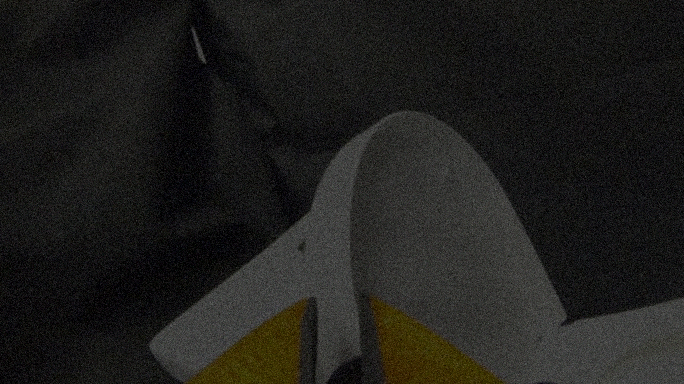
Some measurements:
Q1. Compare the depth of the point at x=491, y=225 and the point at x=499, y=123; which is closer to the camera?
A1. The point at x=491, y=225

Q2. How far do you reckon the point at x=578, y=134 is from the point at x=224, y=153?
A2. ~550 mm

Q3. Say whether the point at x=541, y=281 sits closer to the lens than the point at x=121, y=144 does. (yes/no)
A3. No

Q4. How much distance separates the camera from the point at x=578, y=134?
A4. ~528 mm

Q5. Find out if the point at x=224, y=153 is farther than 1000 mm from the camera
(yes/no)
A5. No

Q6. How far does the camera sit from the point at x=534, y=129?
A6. ~545 mm

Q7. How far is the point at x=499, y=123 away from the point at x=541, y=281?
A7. ~283 mm

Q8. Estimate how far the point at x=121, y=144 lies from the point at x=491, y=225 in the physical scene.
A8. ~428 mm

